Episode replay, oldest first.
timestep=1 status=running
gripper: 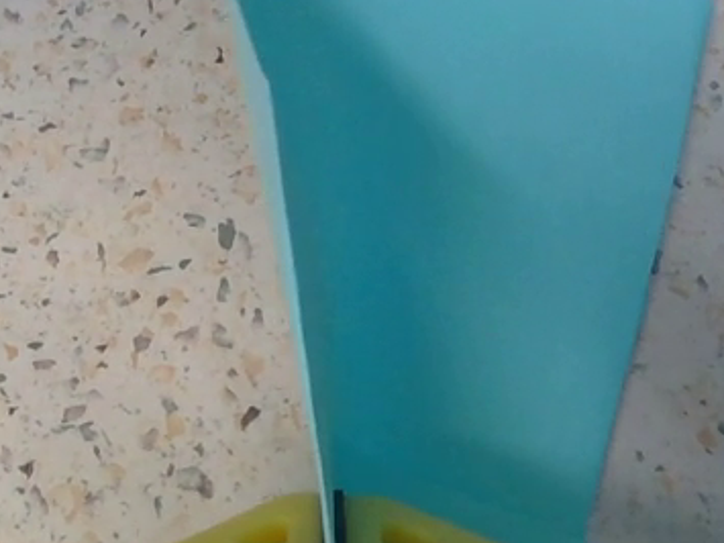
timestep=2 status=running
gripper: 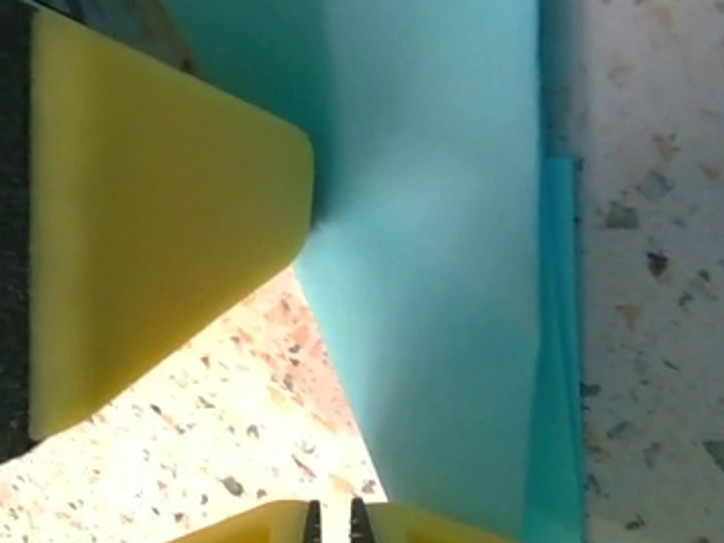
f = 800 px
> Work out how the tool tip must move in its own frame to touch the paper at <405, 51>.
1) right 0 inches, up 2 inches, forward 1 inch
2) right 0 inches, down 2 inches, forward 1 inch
1
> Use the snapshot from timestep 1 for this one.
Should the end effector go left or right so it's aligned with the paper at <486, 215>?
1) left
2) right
2
